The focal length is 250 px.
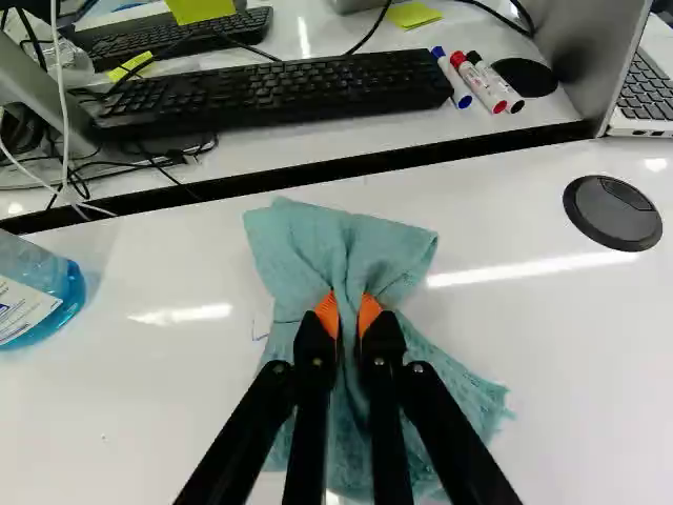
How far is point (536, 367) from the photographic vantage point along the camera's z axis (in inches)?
7.25

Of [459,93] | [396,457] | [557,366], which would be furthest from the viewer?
[459,93]

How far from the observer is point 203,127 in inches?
11.85

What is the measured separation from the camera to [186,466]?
6.73 inches

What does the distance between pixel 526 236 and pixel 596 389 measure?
0.426 ft

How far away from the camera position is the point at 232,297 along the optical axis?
0.740 ft

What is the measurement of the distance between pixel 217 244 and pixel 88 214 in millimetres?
183

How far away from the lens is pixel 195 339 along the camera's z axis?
0.211m

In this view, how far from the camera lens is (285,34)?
42.3cm

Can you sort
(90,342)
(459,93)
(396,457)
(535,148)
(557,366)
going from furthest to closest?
1. (459,93)
2. (535,148)
3. (90,342)
4. (557,366)
5. (396,457)

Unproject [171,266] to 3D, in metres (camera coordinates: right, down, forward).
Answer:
(-0.170, 0.004, 0.244)

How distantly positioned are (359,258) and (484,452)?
116mm

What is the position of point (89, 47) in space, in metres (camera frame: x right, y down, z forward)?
(-0.478, -0.401, 0.441)

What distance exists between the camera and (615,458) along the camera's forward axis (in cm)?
15.6

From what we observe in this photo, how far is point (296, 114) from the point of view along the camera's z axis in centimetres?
29.8

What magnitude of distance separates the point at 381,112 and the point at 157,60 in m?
0.394

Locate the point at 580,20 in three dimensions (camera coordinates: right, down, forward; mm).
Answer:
(247, -255, 247)

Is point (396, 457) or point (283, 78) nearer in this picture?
point (396, 457)

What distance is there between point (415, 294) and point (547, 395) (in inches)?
4.50

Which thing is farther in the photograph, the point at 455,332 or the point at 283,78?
the point at 283,78

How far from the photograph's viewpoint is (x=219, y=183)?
284 millimetres

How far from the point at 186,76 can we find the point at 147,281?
0.289 m

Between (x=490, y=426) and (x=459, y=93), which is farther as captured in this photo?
(x=459, y=93)
